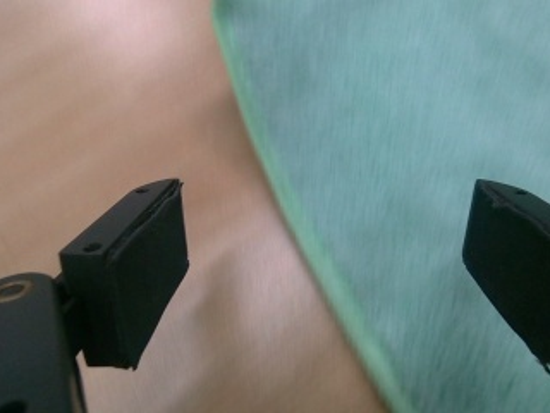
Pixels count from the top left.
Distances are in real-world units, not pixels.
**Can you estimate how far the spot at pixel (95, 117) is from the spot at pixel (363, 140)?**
4.2 inches

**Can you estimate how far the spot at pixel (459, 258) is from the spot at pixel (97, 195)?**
5.0 inches

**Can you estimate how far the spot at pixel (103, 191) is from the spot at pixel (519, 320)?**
5.3 inches

